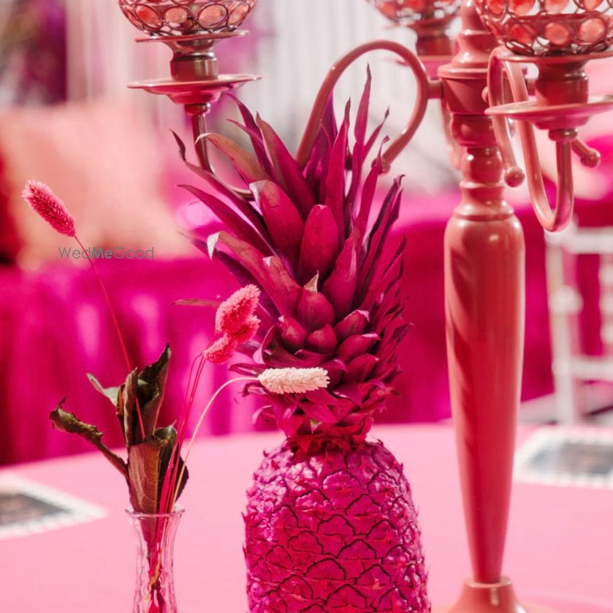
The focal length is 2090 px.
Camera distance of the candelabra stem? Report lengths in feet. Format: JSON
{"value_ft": 4.4}

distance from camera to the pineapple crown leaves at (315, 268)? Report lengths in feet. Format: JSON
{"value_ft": 4.1}

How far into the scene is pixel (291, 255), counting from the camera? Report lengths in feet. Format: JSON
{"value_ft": 4.2}

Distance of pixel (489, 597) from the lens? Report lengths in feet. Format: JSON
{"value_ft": 4.5}

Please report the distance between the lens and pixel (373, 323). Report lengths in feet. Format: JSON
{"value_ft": 4.2}

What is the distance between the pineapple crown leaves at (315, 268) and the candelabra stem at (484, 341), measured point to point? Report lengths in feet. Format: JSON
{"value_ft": 0.5}

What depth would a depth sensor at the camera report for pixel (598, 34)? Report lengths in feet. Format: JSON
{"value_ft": 3.8}

